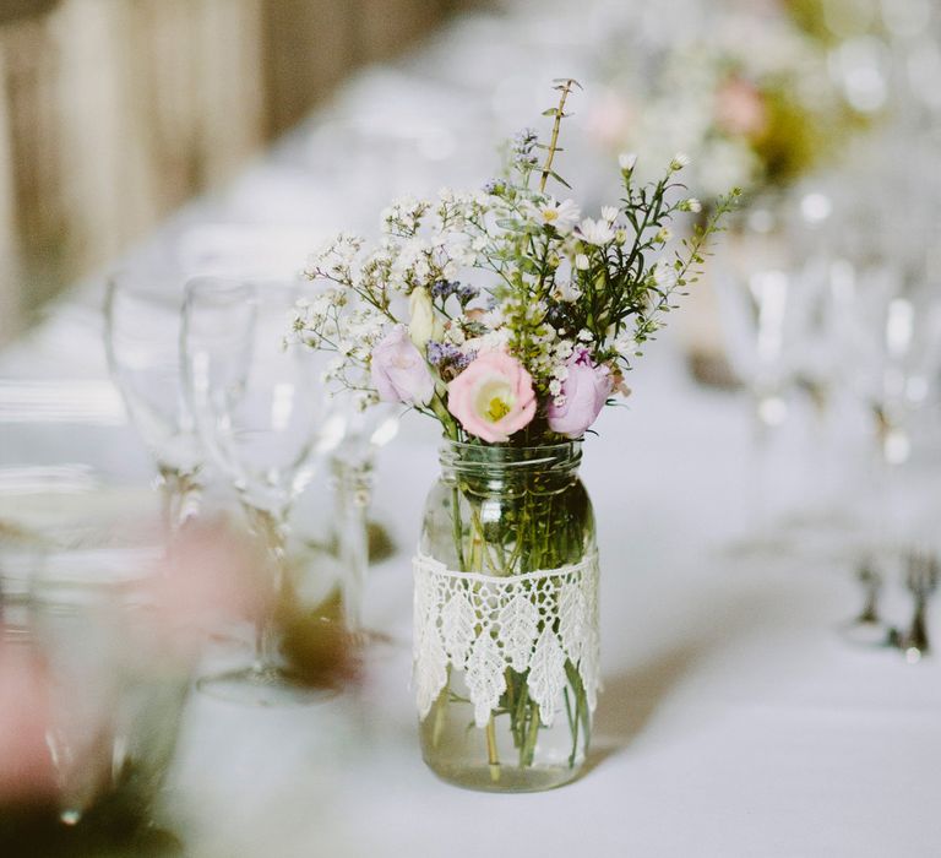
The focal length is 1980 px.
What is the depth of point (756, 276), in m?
1.32
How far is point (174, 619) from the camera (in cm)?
106.2
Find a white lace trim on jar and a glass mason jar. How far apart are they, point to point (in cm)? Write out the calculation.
White lace trim on jar: pixel (506, 634), depth ≈ 92.0 cm
Glass mason jar: pixel (507, 618), depth ≈ 92.1 cm
Offset in the image plane ≈ 0.7 cm
Depth offset = 92.1 − 92.0 = 0.1 cm
Total distance = √(offset in the image plane² + depth offset²) = √(0.7² + 0.1²) = 0.7 cm
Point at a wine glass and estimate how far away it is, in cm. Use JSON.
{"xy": [254, 439], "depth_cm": 106.6}
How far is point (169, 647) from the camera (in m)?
1.03
